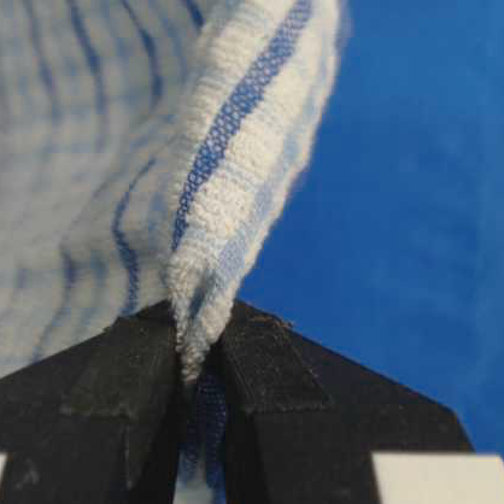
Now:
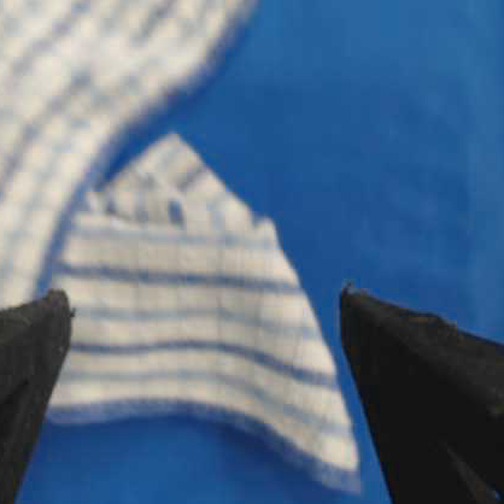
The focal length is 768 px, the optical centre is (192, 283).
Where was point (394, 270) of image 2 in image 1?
[410, 323]
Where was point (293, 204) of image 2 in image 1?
[319, 259]
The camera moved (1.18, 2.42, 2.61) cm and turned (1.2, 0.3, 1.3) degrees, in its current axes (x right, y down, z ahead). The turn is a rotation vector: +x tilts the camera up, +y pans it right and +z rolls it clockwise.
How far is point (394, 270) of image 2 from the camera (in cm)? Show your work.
Same point in image 1: (410, 323)
Lens distortion: small
Without the rotation = (410, 323) rotated by (-1.2, -0.3, -1.3) degrees = (407, 334)
Parallax in y = 334 - 270 = 64 px
Pixels from centre = 334 - 283 = 51 px
Depth = (focal length * move down - pixels from centre * move ahead) / parallax = (768 * 2.42 - 51 * 2.61) / 64 = (1858.56 - 133.11) / 64 = 1725.45 / 64 = 27.0 cm
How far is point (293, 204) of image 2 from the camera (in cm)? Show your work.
Same point in image 1: (319, 259)
Lens distortion: small
Without the rotation = (319, 259) rotated by (-1.2, -0.3, -1.3) degrees = (314, 272)
Parallax in y = 272 - 204 = 68 px
Pixels from centre = 272 - 283 = -11 px
Depth = (focal length * move down - pixels from centre * move ahead) / parallax = (768 * 2.42 - (-11) * 2.61) / 68 = (1858.56 - (-28.71)) / 68 = 1887.27 / 68 = 27.8 cm
